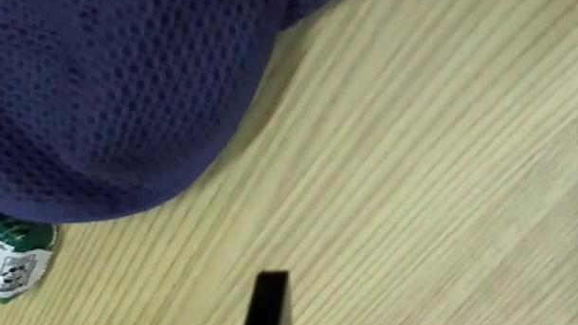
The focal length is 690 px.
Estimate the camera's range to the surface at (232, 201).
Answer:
~303 mm
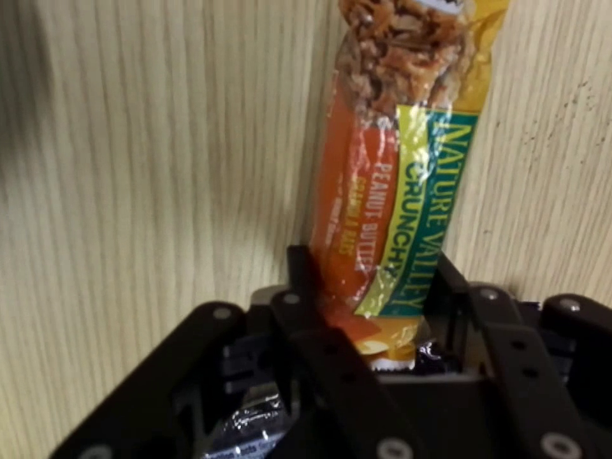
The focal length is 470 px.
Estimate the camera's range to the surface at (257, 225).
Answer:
~171 mm
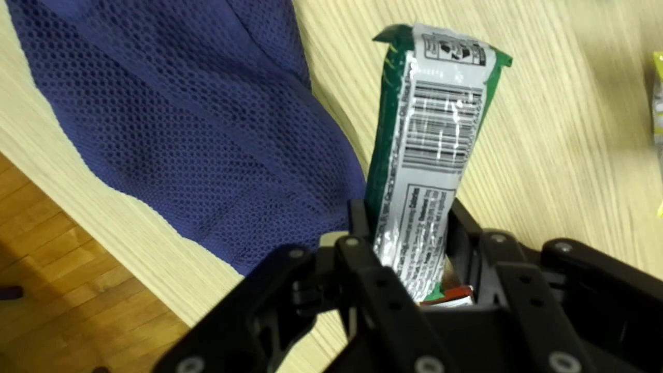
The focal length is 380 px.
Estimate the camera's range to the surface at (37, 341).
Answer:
~1397 mm
